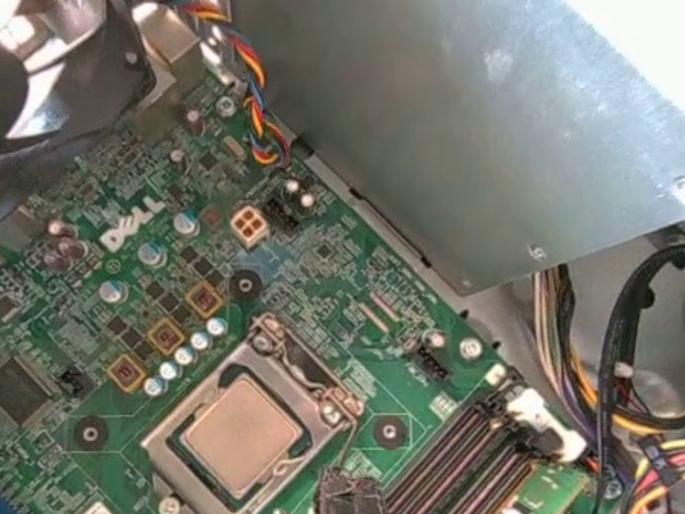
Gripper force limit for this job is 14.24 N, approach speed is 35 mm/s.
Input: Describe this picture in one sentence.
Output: It's a view into an open computer case showing a green Dell motherboard with a bare CPU in its socket, memory slots, a fan, bundles of coloured wires and a large grey metal panel.
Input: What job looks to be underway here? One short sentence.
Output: A desktop computer seems to be getting serviced or taken apart, with its processor left uncovered.
Input: please estimate depth for the cpu at [240, 430]
Use meters.
Output: about 0.211 m
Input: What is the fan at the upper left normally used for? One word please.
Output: Cooling
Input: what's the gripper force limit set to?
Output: 14.24 N
